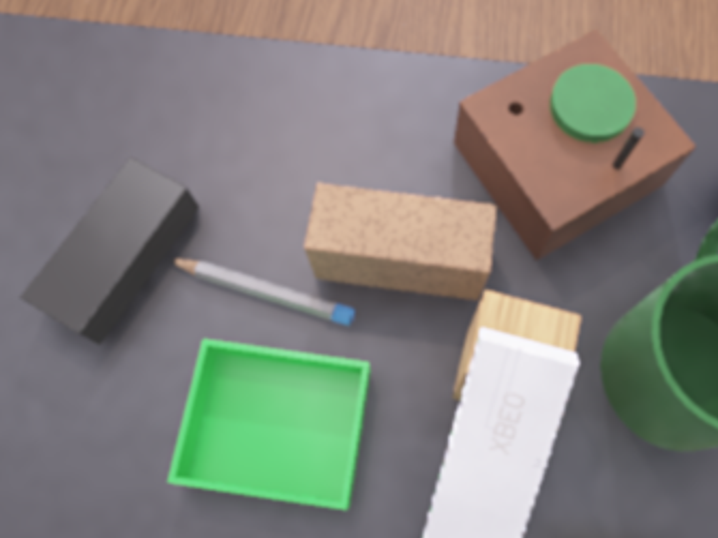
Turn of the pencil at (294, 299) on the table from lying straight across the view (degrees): 19
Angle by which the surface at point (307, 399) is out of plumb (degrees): 90
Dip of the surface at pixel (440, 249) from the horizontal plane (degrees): 0
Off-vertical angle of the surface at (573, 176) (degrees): 90
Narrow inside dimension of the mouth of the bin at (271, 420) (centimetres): 6.7
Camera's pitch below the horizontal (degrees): 72
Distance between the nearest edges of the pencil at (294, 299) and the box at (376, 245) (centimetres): 1.2
